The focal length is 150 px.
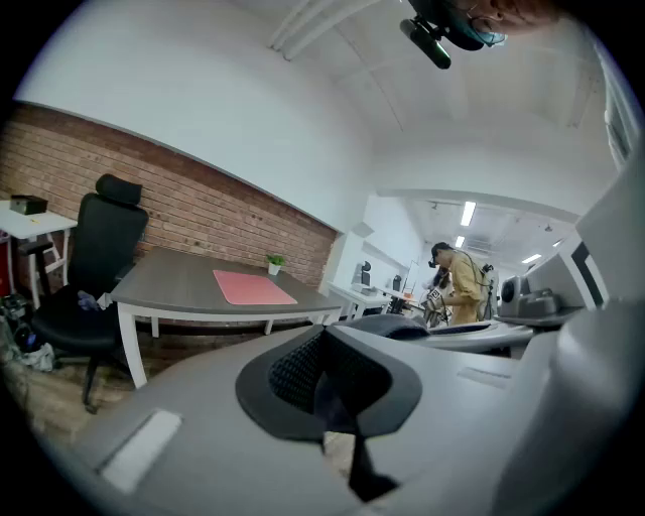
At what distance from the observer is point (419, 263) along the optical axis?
5579 millimetres

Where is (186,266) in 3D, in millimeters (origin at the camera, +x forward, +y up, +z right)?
(707, -81, -798)

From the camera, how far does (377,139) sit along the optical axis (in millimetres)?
2073

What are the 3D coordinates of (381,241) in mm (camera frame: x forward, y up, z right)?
(2779, 216, 1094)

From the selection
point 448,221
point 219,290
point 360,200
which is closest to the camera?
point 219,290

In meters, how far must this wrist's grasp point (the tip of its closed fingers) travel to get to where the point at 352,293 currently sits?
1.58

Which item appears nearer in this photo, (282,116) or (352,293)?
(282,116)

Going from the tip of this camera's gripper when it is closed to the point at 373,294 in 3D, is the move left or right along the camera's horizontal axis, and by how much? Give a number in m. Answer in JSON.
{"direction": "right", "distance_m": 0.601}

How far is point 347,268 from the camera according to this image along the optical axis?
210.9cm

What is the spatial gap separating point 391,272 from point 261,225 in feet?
12.08

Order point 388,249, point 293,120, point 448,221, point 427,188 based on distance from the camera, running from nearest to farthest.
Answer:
point 293,120 → point 427,188 → point 388,249 → point 448,221

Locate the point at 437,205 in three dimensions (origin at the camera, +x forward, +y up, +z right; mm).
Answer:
(3048, 1140, 2724)

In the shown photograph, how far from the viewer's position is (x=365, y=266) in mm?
2650

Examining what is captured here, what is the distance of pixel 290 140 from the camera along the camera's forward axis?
1191mm

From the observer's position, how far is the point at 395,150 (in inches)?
71.59

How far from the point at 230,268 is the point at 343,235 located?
1.44m

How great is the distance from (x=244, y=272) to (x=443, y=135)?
269.4 cm

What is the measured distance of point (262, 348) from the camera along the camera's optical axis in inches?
2.79

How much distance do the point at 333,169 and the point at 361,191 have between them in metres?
0.56

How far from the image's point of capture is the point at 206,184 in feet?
3.07

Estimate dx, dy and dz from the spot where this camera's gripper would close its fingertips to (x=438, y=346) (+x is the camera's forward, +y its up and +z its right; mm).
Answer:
(-45, 1, 56)

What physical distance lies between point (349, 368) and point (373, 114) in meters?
2.71

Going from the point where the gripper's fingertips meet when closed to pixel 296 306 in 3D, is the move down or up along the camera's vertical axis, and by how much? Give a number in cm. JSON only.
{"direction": "down", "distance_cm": 24.6}

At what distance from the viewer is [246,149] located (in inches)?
37.84

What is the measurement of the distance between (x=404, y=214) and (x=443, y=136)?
7.396 ft

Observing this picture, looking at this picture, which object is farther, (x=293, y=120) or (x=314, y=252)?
(x=314, y=252)

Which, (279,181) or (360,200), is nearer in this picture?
(279,181)
